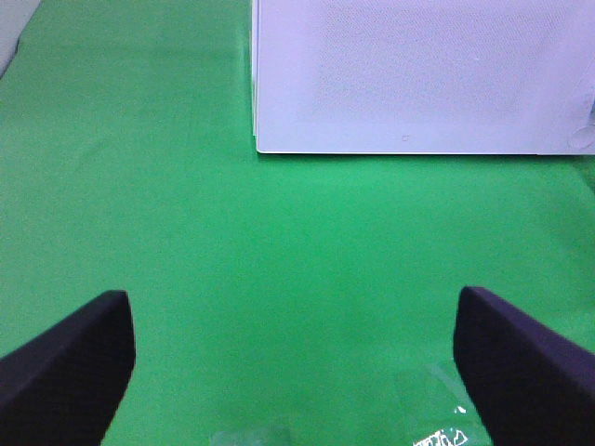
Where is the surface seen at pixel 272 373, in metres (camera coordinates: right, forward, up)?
(-0.019, 0.375, -0.139)

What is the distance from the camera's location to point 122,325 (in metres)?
0.11

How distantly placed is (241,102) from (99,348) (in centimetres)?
55.3

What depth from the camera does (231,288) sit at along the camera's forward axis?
0.43m

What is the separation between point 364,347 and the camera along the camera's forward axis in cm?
39.3

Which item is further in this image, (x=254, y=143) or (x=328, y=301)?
(x=254, y=143)

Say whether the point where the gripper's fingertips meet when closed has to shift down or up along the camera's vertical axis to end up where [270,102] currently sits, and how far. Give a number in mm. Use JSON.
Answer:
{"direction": "up", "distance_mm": 138}

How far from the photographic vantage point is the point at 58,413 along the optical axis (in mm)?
85

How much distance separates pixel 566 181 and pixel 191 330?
45.8 cm

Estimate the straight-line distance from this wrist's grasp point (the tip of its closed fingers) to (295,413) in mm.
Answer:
267

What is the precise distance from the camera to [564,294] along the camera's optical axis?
1.447ft

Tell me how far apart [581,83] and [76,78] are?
25.08 inches

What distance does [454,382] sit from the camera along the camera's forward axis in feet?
1.24

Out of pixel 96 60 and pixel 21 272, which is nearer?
pixel 21 272

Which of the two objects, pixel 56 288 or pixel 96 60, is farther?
pixel 96 60

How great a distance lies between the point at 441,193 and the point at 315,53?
0.699ft

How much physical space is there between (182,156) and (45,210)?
0.16 m

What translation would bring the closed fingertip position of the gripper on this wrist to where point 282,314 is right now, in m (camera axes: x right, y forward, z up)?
(-0.012, 0.291, -0.069)

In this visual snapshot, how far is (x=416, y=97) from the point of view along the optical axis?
50.2 centimetres

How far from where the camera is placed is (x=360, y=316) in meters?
0.41

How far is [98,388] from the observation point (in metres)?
0.10

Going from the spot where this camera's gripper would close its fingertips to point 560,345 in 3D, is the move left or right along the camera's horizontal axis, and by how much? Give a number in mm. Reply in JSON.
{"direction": "right", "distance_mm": 51}

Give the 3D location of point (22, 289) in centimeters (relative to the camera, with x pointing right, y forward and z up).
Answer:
(-24.7, 41.9, -7.8)

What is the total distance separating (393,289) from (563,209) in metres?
0.23

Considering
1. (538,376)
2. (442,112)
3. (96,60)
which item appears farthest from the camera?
(96,60)

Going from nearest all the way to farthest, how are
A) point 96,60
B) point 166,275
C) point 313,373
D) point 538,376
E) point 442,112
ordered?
point 538,376 → point 313,373 → point 166,275 → point 442,112 → point 96,60

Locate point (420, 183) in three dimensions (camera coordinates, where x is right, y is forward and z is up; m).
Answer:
(0.146, 0.536, 0.022)
